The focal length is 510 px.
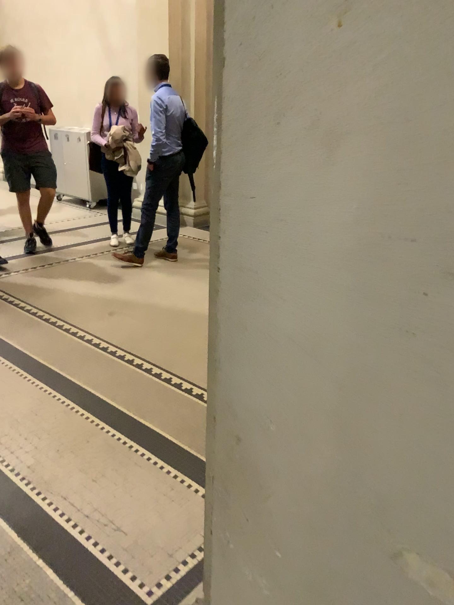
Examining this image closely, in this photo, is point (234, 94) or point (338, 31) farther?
point (234, 94)

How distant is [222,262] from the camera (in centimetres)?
73

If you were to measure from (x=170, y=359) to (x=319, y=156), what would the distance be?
2508 mm

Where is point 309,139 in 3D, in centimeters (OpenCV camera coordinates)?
(9, -18, 55)

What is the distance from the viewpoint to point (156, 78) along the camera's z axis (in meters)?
4.23

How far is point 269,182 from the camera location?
1.96 feet

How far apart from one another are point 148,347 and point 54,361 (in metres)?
0.55

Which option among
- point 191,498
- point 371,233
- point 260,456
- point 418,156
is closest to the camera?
point 418,156

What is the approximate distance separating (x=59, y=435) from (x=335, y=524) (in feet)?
6.22

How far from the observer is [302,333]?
623mm

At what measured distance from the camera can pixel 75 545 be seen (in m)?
1.73

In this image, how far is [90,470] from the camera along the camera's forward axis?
82.1 inches

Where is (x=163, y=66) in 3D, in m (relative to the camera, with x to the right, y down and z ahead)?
(-0.54, -1.94, 4.19)

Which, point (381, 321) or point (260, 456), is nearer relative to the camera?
point (381, 321)

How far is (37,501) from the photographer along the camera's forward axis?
1923 millimetres

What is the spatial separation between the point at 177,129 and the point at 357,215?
4043 millimetres

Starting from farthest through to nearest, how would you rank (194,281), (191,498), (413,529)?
(194,281) → (191,498) → (413,529)

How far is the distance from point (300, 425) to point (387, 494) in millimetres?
131

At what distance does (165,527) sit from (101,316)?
198cm

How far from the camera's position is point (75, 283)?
4.17 meters

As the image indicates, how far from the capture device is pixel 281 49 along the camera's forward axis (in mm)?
546

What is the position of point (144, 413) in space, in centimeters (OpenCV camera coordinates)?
(-41, 55, 247)
